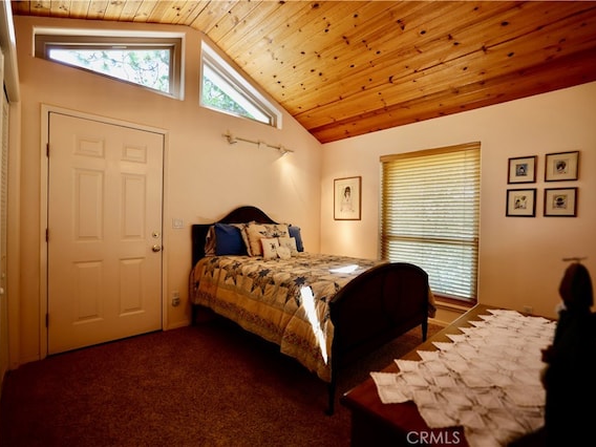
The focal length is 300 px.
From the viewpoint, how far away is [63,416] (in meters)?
1.82

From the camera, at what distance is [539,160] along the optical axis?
2.87m

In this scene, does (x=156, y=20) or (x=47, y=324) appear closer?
(x=47, y=324)

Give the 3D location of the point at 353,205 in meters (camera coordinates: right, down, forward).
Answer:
(0.82, -0.28, 4.42)

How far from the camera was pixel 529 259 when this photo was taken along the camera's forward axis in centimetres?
294

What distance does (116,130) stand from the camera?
9.34 ft

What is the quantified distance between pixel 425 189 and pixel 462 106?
999 millimetres

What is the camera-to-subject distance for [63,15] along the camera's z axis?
2629 millimetres

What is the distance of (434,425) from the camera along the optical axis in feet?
2.54

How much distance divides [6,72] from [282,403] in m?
2.85

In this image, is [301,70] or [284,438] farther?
[301,70]

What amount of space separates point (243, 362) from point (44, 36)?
3.37m

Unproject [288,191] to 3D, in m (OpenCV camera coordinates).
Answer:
(-0.15, -0.48, 4.39)

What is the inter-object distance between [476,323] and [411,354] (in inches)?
20.3

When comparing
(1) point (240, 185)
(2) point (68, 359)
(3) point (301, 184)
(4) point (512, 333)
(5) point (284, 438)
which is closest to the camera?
(4) point (512, 333)

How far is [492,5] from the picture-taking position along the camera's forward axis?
2277 mm

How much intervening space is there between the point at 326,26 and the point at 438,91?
138cm

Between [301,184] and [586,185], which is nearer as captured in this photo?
[586,185]

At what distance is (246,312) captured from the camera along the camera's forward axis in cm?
251

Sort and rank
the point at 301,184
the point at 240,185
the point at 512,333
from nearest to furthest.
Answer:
the point at 512,333 < the point at 240,185 < the point at 301,184

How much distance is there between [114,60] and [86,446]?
324 centimetres

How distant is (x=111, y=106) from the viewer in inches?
111

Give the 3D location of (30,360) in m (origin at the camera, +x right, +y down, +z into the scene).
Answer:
(-2.23, 1.14, 2.45)
